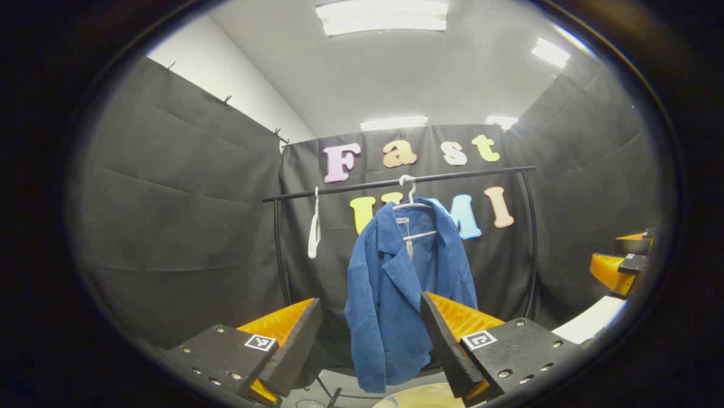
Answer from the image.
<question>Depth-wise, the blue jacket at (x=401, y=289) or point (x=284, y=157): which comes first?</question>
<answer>the blue jacket at (x=401, y=289)</answer>
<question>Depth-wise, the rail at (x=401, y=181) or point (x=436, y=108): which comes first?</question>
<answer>the rail at (x=401, y=181)</answer>
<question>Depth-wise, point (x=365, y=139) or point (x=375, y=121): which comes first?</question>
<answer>point (x=365, y=139)</answer>
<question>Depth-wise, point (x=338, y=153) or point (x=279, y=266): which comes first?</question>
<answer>point (x=279, y=266)</answer>
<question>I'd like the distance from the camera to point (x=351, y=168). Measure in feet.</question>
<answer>~4.4 feet</answer>
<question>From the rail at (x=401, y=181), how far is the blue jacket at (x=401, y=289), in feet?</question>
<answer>~1.1 feet</answer>
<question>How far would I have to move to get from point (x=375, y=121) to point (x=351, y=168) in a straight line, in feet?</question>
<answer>~6.3 feet</answer>
